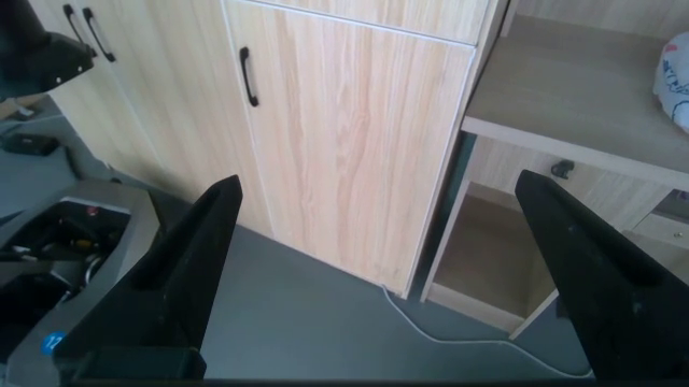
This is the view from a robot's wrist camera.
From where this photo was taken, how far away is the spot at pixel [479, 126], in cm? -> about 57.1 cm
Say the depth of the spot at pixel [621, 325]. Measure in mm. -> about 80 mm
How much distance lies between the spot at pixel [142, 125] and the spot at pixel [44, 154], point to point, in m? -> about 0.821 m
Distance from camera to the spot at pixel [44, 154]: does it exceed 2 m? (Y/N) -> N
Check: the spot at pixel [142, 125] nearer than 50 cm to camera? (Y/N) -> N
